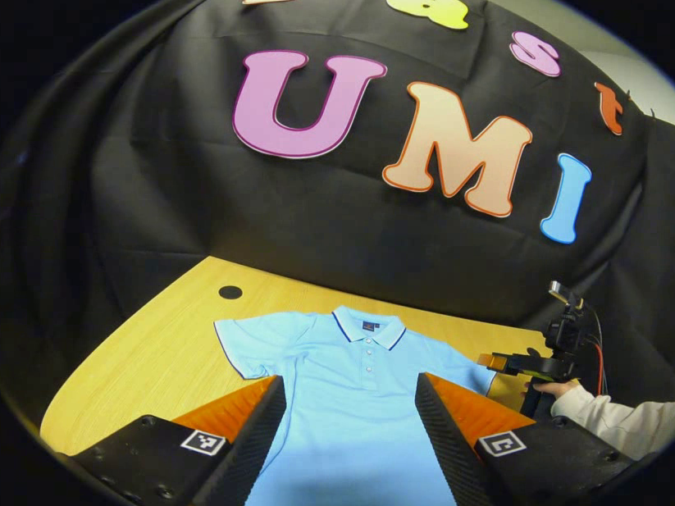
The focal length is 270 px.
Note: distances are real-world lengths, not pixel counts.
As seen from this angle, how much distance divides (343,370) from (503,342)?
1.445 feet

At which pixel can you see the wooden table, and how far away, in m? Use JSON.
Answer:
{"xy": [158, 356], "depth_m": 0.315}

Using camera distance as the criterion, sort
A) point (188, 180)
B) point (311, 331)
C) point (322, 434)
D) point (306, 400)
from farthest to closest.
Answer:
point (188, 180) > point (311, 331) > point (306, 400) > point (322, 434)

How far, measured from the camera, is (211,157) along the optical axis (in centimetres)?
54.1

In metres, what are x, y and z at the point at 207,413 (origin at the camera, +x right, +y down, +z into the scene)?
(-0.062, 0.081, 0.087)

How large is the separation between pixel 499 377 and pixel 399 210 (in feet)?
1.531

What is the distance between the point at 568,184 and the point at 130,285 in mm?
1307

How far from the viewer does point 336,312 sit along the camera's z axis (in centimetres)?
53.5

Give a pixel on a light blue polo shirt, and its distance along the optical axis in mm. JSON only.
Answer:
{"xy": [355, 405], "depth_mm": 320}

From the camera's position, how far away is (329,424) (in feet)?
0.924

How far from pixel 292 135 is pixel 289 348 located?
47.9cm

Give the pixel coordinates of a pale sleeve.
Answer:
(617,421)

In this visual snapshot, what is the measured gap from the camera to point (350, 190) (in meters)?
0.554

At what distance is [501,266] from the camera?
57.8 centimetres

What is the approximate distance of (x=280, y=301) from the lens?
21.66 inches

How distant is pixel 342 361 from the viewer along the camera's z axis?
0.408 metres

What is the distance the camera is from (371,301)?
63.0 cm

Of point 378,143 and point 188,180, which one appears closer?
point 378,143

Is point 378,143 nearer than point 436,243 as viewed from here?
Yes

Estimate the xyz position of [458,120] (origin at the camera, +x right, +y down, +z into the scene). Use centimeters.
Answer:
(25.8, -33.8, 46.5)
